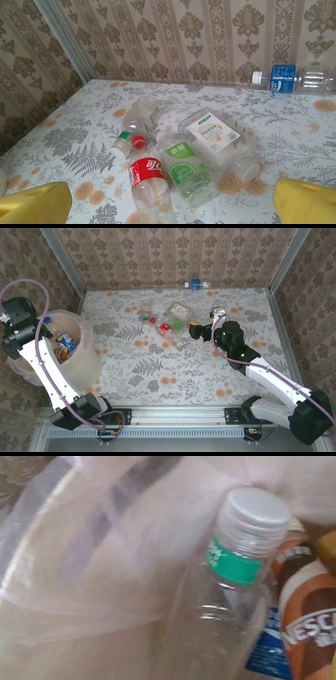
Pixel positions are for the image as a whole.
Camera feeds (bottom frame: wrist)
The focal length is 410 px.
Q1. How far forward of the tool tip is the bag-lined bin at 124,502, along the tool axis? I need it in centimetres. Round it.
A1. approximately 11 cm

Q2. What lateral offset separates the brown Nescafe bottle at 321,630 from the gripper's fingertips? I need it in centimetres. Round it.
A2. right by 10 cm

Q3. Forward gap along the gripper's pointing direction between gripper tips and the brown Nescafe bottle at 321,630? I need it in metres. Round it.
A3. approximately 0.12 m

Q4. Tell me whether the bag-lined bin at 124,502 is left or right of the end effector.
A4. left

